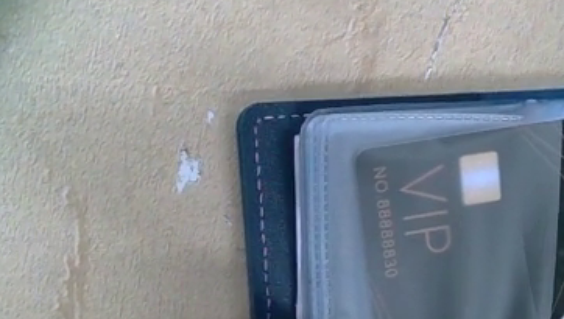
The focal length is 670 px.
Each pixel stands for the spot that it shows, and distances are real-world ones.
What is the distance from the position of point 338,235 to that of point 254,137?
0.029m

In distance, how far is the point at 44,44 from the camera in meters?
0.136

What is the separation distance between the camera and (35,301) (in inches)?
5.34

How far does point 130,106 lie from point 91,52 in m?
0.013

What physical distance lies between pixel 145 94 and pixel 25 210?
34 millimetres

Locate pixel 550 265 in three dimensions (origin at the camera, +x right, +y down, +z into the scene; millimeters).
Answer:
(66, 26, 161)

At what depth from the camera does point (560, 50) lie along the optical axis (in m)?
0.175

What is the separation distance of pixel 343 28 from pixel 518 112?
4.7 centimetres

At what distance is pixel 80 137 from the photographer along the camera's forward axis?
0.138 m

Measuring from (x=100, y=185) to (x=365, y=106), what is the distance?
0.061 metres

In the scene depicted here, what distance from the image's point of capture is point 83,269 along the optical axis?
5.46 inches

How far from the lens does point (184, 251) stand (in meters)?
0.145

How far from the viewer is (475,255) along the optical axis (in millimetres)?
156

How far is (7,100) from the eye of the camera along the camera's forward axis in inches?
5.27

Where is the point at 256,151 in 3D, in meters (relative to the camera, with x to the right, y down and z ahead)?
(-0.005, -0.001, 0.148)

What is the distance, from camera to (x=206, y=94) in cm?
14.6

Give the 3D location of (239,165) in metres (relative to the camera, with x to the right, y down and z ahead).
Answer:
(-0.009, 0.002, 0.149)

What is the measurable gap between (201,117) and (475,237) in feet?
0.228
